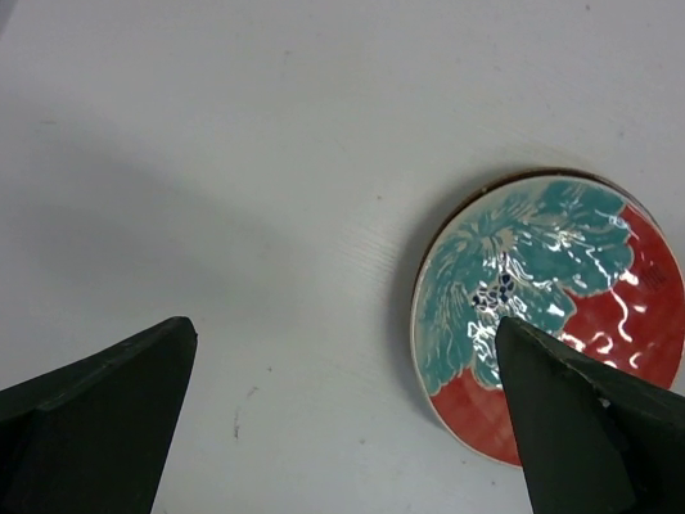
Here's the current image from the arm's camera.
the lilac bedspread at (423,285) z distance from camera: Not in the image
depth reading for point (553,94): 386 mm
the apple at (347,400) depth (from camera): Can't see any apple
